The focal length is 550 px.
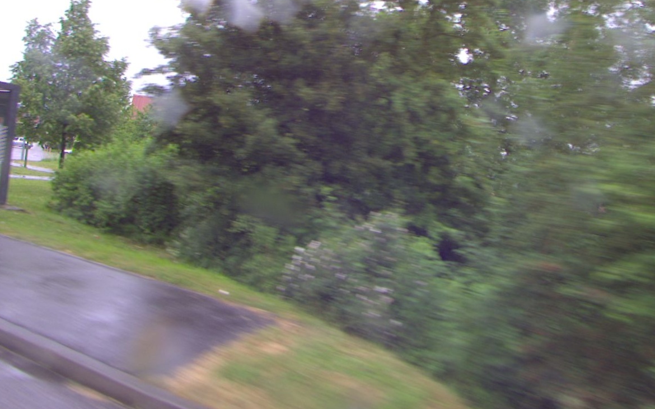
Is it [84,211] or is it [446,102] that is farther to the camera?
[84,211]

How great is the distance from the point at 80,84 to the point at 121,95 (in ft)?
4.79

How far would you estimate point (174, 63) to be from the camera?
368 inches

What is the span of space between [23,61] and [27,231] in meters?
13.6

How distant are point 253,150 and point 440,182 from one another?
5.46 m

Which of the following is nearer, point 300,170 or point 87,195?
point 300,170

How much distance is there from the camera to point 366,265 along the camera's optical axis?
751 centimetres

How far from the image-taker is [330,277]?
7041mm

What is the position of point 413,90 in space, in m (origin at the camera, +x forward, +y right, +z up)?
(10.41, 1.65, 2.09)

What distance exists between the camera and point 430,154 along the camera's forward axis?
460 inches

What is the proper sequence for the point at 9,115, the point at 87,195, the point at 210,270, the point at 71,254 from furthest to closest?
the point at 87,195 > the point at 9,115 > the point at 210,270 > the point at 71,254

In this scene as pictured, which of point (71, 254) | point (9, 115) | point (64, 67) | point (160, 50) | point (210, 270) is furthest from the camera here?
point (64, 67)

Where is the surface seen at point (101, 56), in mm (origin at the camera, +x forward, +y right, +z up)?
(19812, -7926, 5021)

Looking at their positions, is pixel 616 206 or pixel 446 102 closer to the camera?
pixel 616 206

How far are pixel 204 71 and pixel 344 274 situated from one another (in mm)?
4554

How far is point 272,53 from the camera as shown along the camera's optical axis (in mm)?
9773

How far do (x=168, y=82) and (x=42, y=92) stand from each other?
38.0 ft

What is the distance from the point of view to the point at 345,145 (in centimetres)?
1228

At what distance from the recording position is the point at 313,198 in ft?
31.0

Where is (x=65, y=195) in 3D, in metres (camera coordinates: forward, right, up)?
(13.14, -6.02, 0.20)

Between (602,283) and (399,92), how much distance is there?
6848 millimetres

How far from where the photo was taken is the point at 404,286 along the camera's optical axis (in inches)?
265

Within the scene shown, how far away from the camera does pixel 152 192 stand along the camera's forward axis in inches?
496
